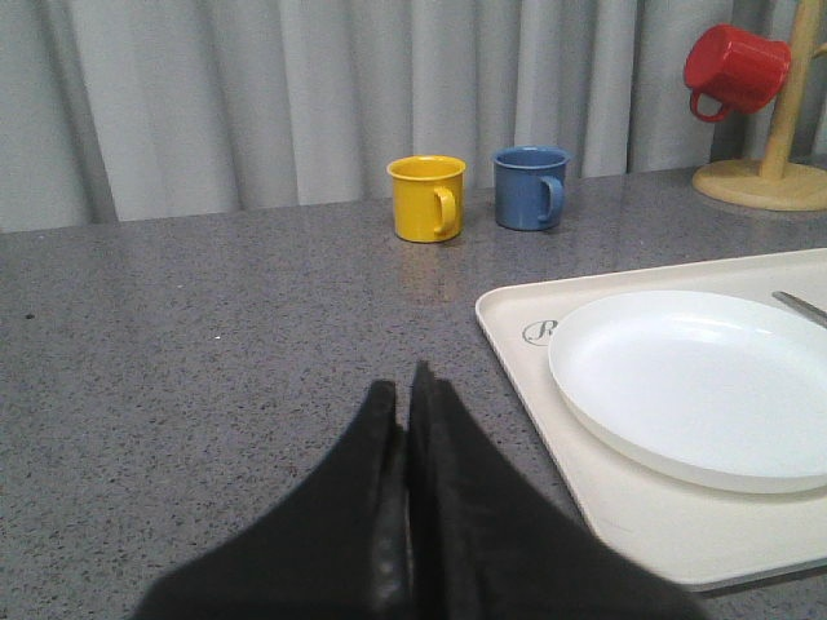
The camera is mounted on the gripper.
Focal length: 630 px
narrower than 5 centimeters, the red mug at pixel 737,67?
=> Nope
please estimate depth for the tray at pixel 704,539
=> 28.8 centimeters
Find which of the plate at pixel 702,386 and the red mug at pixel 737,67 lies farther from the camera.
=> The red mug
